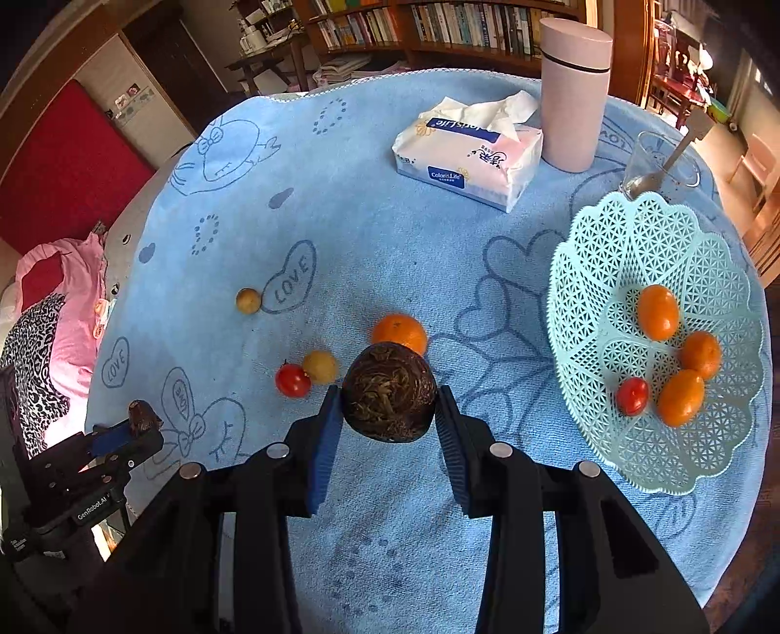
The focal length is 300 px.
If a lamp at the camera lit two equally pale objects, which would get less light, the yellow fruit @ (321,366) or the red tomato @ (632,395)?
The yellow fruit.
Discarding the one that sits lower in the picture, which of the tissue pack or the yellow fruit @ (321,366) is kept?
The tissue pack.
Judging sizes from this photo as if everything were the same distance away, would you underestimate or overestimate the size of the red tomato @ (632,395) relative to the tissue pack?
Overestimate.
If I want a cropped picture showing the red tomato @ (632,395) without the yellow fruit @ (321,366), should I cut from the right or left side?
Left.
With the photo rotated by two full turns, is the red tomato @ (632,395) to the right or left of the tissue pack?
Right.
